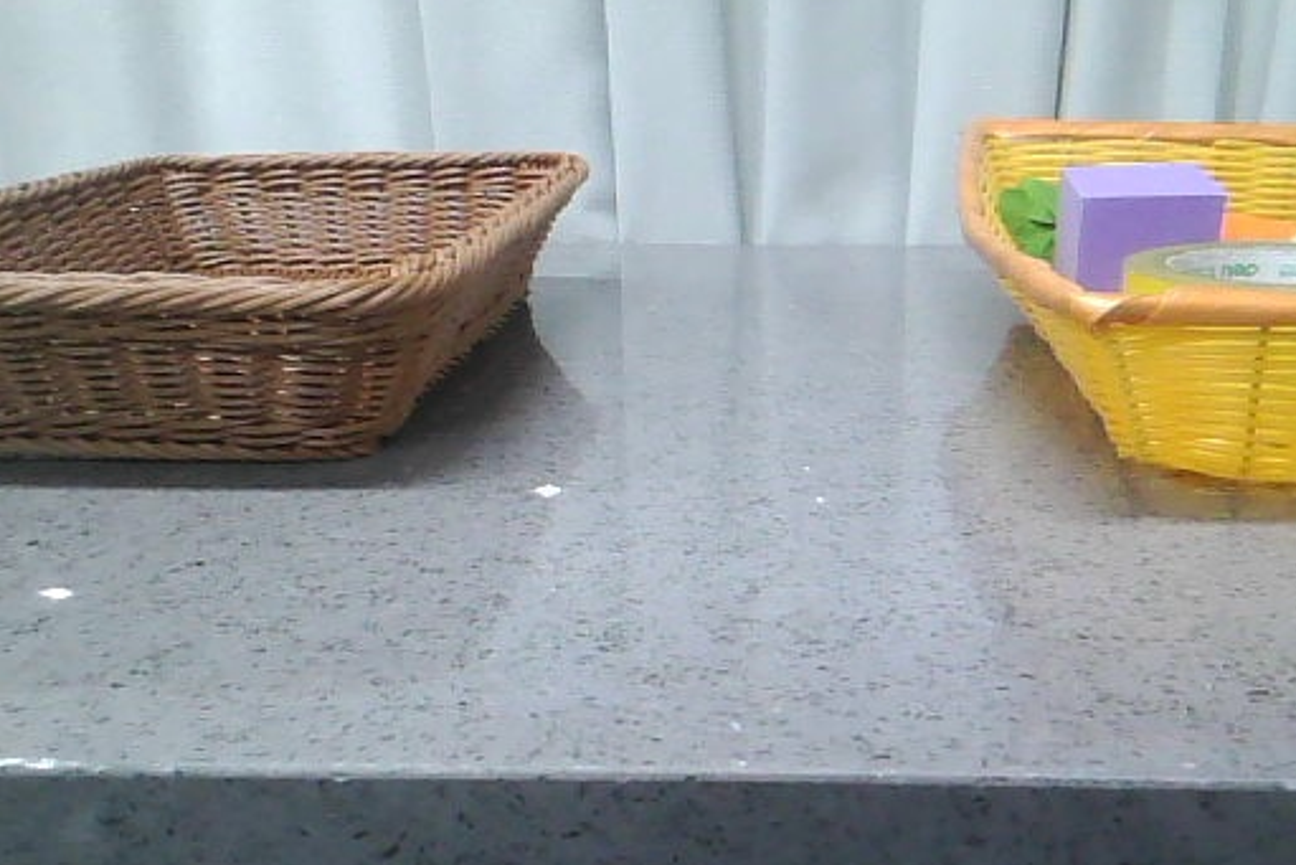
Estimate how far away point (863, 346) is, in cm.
86.6
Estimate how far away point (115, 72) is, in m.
0.803
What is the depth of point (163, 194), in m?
0.652
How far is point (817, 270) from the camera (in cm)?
84.0
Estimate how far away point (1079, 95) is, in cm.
79.5
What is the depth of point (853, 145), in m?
0.817
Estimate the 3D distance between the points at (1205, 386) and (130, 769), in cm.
29.0
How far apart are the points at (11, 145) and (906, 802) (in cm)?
84.7
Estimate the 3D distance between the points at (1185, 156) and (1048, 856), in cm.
54.1
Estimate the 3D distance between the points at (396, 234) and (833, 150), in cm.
29.5
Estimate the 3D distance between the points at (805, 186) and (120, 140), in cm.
45.0
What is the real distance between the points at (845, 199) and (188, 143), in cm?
43.6
